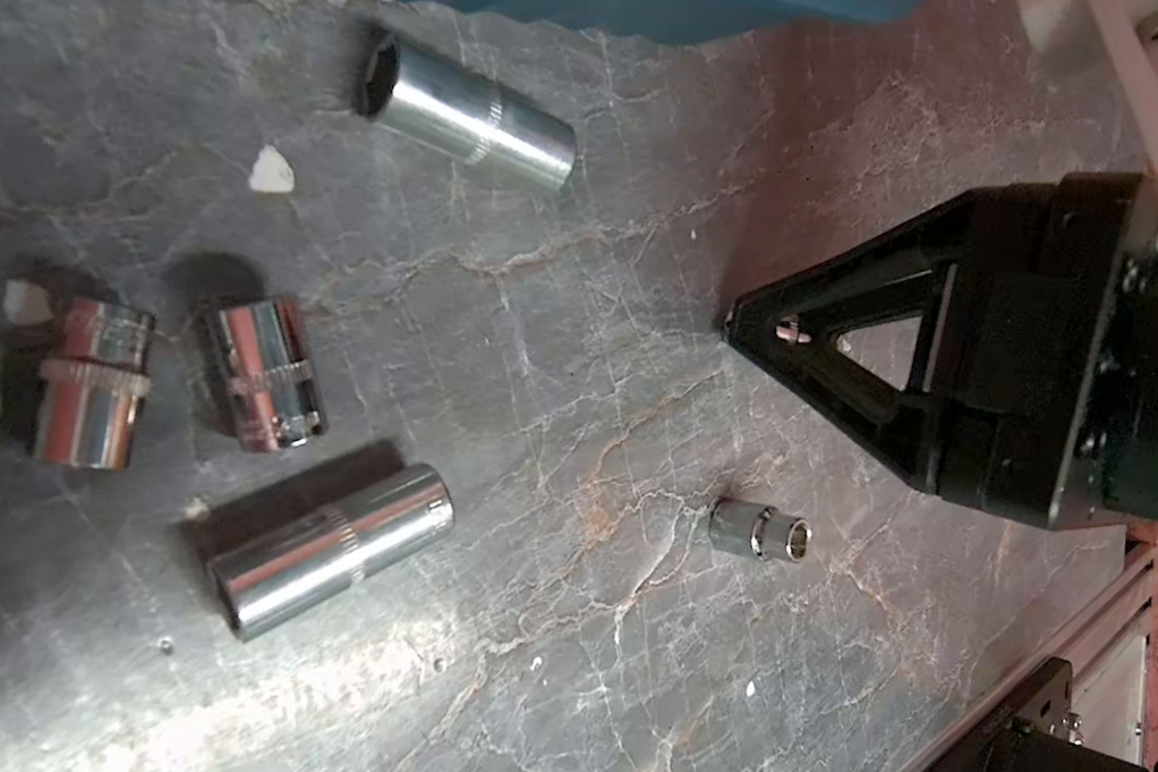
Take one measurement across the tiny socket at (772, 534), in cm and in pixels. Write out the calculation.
Physical size ≈ 3.3 cm
Opposite edges: (704, 519), (809, 543)
Apparent size = √((809 - 704)² + (543 - 519)²) = 108 px
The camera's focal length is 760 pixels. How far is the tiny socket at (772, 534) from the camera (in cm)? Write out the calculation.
Depth = focal length × physical size / apparent size = 760 × 3.3 / 108 = 23.2 cm
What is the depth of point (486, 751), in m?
0.20
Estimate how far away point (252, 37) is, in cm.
14.7
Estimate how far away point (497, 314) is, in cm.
18.8
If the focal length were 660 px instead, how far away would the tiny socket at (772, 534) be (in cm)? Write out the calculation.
Depth = focal length × physical size / apparent size = 660 × 3.3 / 108 = 20.2 cm
